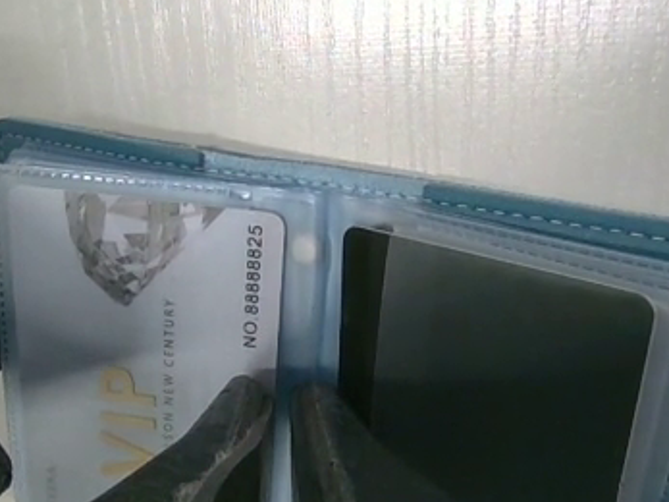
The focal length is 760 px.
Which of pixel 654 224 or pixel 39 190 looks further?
pixel 39 190

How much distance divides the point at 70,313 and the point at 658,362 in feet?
0.354

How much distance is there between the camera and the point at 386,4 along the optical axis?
0.128 meters

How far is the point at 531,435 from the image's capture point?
12.2 centimetres

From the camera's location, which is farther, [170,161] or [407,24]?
[170,161]

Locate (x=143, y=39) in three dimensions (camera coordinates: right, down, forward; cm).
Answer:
(-3.7, -4.1, 14.8)

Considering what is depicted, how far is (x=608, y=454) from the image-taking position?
4.57 inches

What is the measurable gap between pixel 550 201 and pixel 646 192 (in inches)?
0.56

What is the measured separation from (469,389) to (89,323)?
0.250ft

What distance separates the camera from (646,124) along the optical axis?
116 millimetres

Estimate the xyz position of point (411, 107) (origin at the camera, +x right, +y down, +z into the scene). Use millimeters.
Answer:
(13, -24, 130)

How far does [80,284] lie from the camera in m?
0.148

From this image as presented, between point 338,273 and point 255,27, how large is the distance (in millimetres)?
46

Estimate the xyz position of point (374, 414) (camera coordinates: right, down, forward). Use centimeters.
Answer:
(0.7, 3.0, 13.8)

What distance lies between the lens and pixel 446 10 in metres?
0.124

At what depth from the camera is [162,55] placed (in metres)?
0.147

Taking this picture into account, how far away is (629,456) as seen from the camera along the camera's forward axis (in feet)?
0.377

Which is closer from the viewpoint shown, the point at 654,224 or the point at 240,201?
the point at 654,224

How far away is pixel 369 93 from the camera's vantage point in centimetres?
13.2

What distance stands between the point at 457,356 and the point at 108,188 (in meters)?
0.071
